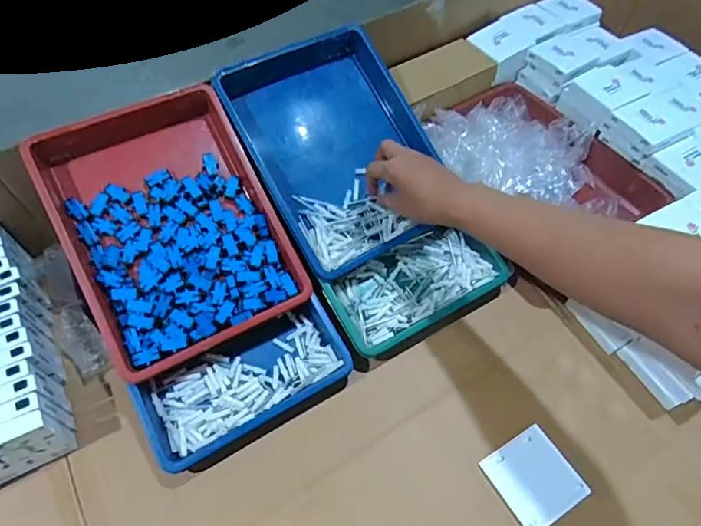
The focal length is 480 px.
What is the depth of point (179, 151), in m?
0.556
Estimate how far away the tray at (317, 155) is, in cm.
65.7
